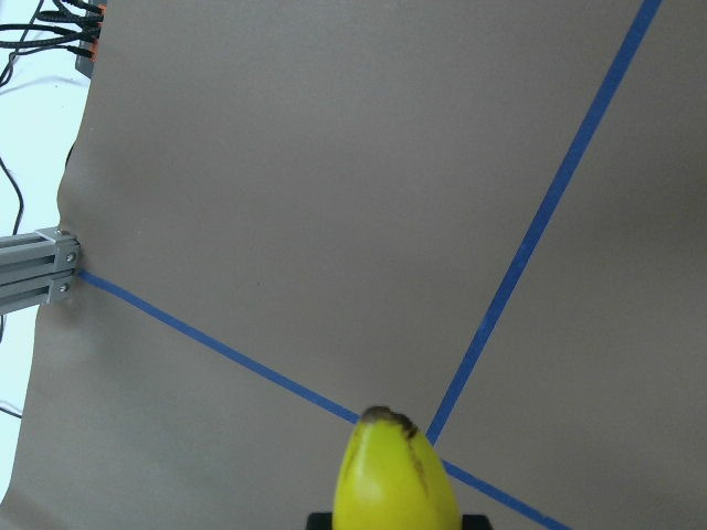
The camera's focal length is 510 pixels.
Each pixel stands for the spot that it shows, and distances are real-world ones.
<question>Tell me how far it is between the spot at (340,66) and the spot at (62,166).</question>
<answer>41.3 cm</answer>
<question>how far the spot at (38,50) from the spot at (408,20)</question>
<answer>47.3 cm</answer>
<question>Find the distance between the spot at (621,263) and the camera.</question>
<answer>35.1 cm</answer>
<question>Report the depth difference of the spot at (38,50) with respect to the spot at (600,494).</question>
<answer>20.8 cm</answer>
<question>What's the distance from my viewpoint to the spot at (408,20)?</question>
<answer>36.4 cm</answer>
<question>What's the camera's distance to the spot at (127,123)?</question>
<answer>45.0 cm</answer>
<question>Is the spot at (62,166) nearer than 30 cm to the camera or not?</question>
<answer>no</answer>
